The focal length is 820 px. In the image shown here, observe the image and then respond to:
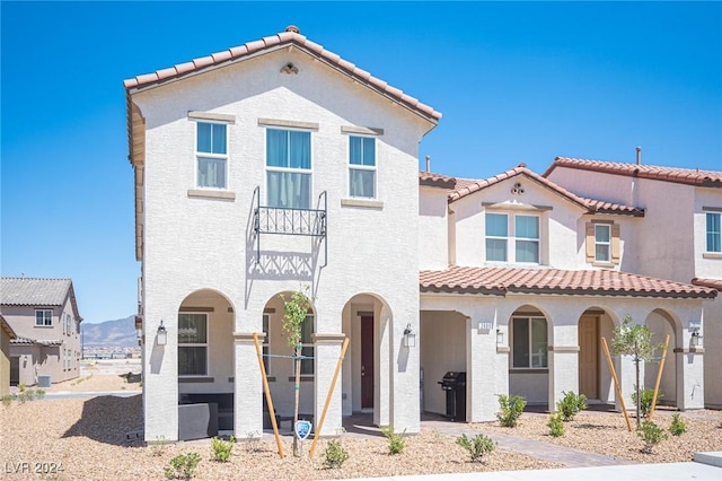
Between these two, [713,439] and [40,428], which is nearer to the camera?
[713,439]

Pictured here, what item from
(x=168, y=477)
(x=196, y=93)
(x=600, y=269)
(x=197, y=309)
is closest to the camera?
(x=168, y=477)

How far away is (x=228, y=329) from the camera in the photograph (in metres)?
21.0

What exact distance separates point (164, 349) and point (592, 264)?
1412 centimetres

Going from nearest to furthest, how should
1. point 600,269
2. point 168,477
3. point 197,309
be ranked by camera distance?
point 168,477, point 197,309, point 600,269

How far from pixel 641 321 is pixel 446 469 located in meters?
10.5

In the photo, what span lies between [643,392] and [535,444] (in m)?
5.66

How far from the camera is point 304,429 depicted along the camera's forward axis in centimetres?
1561

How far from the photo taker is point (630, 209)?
25.8 m

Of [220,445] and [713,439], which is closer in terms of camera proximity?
[220,445]

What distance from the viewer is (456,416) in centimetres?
2058

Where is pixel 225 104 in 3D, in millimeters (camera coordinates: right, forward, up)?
(-2804, 16938, 2804)

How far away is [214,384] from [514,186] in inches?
404

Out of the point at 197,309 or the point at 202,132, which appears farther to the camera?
the point at 197,309

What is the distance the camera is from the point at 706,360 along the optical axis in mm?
24250

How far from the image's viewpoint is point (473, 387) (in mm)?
19969

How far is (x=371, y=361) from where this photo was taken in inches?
886

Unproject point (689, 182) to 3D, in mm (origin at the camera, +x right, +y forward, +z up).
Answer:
(9742, 24328, 1721)

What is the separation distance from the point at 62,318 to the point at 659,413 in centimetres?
4216

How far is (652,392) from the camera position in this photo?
69.6 feet

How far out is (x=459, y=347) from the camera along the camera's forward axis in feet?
70.9

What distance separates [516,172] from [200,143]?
1060 centimetres

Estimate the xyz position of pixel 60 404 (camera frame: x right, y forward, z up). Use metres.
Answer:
(-10.55, 28.83, -5.76)
